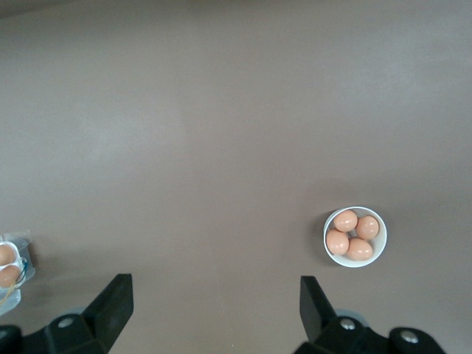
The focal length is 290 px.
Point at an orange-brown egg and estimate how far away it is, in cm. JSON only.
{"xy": [359, 251], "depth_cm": 52.4}
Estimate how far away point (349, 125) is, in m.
0.55
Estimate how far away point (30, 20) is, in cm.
55.3
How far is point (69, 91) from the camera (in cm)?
56.6
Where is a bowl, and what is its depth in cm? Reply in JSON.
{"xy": [377, 243], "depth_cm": 54.0}
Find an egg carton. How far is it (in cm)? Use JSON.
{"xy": [18, 241], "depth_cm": 60.0}
